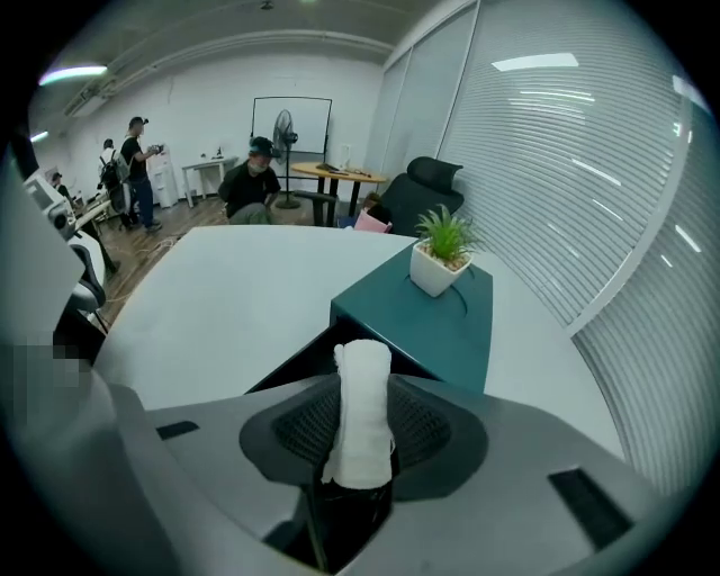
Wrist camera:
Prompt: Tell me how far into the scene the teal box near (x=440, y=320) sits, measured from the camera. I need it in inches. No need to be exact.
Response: Approx. 6 in.

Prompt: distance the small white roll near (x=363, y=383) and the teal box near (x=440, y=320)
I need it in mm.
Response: Approx. 104 mm.

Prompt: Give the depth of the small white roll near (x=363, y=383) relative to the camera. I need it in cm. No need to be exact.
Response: Approx. 10 cm.

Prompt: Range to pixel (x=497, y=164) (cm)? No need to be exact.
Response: Approx. 52 cm.

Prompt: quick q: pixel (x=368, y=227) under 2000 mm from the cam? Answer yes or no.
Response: Yes.

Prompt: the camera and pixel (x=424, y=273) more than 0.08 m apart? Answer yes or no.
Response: Yes.

